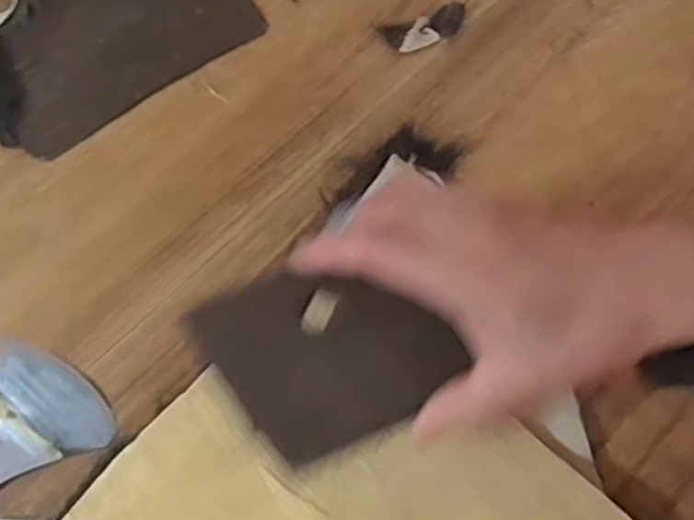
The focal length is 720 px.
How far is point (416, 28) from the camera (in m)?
0.553
